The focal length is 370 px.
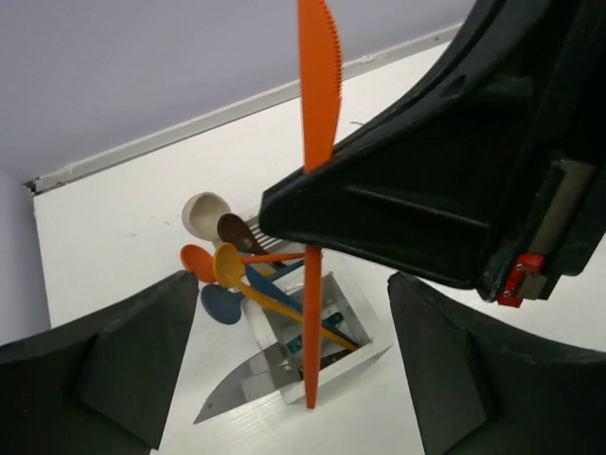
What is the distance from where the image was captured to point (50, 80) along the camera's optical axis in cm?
48.2

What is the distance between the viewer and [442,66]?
126 millimetres

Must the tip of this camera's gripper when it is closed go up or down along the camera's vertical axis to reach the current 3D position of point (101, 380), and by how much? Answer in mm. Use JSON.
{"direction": "down", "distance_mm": 19}

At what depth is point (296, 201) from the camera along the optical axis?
13.0 cm

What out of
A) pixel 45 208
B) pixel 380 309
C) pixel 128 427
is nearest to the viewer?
pixel 128 427

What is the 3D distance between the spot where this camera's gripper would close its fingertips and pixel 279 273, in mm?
228

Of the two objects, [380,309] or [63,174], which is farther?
[63,174]

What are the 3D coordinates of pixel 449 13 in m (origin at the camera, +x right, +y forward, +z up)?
(0.261, 0.667, 0.398)

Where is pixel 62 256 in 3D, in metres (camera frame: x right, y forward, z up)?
(-0.344, 0.521, -0.034)

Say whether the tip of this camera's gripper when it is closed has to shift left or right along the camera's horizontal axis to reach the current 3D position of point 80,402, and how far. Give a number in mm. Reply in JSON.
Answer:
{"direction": "left", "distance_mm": 42}

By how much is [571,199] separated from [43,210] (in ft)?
2.143

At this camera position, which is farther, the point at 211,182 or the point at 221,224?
the point at 211,182

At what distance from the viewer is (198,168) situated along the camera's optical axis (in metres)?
0.574

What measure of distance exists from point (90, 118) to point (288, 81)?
12.77 inches

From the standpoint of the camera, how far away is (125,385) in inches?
3.81

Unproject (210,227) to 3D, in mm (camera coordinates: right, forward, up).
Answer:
(-92, 358, 5)

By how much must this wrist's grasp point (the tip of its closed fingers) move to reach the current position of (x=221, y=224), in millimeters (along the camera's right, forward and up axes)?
(-74, 200, 24)

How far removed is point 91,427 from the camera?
82 mm

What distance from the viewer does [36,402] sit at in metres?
0.066

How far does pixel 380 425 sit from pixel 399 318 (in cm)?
32.5

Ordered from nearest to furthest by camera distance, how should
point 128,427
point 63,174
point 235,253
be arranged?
point 128,427
point 235,253
point 63,174

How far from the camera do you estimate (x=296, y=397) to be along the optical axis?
1.024ft

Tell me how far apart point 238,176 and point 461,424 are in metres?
0.513

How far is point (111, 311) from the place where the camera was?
0.099 meters

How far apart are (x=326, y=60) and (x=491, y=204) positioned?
68 mm

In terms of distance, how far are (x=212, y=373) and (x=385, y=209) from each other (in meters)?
0.393

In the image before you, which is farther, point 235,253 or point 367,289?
point 367,289
